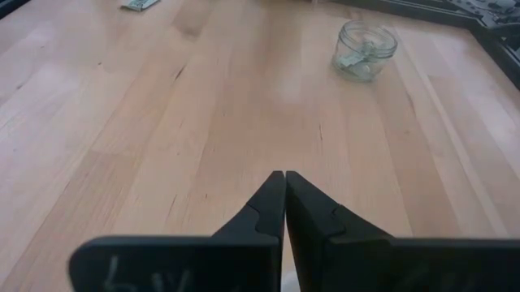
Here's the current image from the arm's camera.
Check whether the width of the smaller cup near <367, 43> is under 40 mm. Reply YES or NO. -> NO
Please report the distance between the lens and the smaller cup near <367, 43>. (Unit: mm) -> 330 mm
